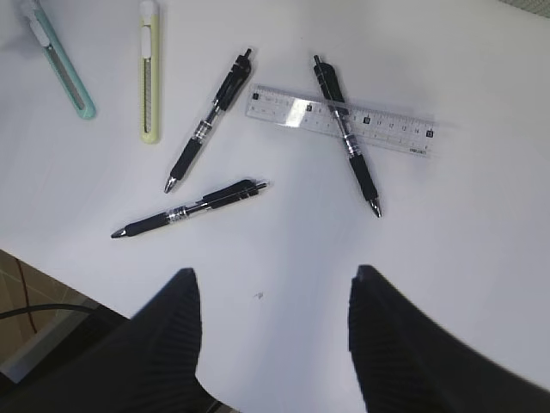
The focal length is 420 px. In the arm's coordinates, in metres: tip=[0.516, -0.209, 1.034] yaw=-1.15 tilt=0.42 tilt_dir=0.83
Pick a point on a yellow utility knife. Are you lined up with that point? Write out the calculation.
Yellow utility knife: pixel (149, 73)
Going straight down, the gripper lands at: (316, 207)
Error right in the image ≈ -0.151 m
Error up in the image ≈ 0.120 m
Image right, in the arm's axes = (cos(yaw), sin(yaw)) = (cos(-1.15), sin(-1.15)) = (0.408, -0.913)
Image up, in the arm's axes = (-sin(yaw), cos(yaw)) = (0.913, 0.408)
Move = error right × image right + error up × image up = -0.151 × (0.408, -0.913) + 0.120 × (0.913, 0.408) = (0.048, 0.187) m
New position = tip + move = (0.516, -0.209) + (0.048, 0.187) = (0.564, -0.022) m
Length of the move = √(0.048² + 0.187²) = 0.193 m
Lined up (within 0.02 m)? 0.193 ≥ 0.02, so no
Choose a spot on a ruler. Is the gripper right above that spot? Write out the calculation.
Ruler: pixel (387, 129)
Going straight down, the gripper lands at: (316, 207)
Error right in the image ≈ 0.058 m
Error up in the image ≈ 0.065 m
Image right, in the arm's axes = (cos(yaw), sin(yaw)) = (cos(-1.15), sin(-1.15)) = (0.408, -0.913)
Image up, in the arm's axes = (-sin(yaw), cos(yaw)) = (0.913, 0.408)
Move = error right × image right + error up × image up = 0.058 × (0.408, -0.913) + 0.065 × (0.913, 0.408) = (0.083, -0.026) m
New position = tip + move = (0.516, -0.209) + (0.083, -0.026) = (0.599, -0.235) m
Length of the move = √(0.083² + (-0.026)²) = 0.087 m
Lined up (within 0.02 m)? 0.087 ≥ 0.02, so no
